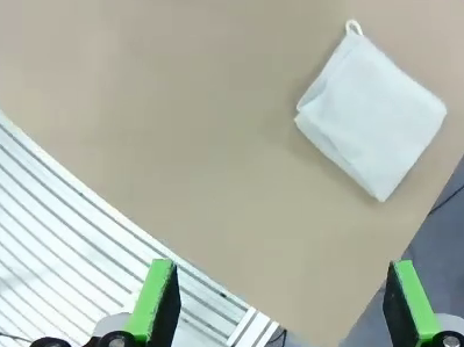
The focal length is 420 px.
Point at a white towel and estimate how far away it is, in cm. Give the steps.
Pixel: (371, 120)
Edge pixels: (321, 72), (418, 156)
Span in the image = √((418 − 321)² + (156 − 72)²) = 128 px
Physical span ≈ 18.3 cm
Depth = focal length × physical span / span in the image = 420 × 18.3 / 128 = 60.0 cm
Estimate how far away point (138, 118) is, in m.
0.57
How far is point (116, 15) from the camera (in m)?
0.57
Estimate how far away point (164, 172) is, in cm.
56.4
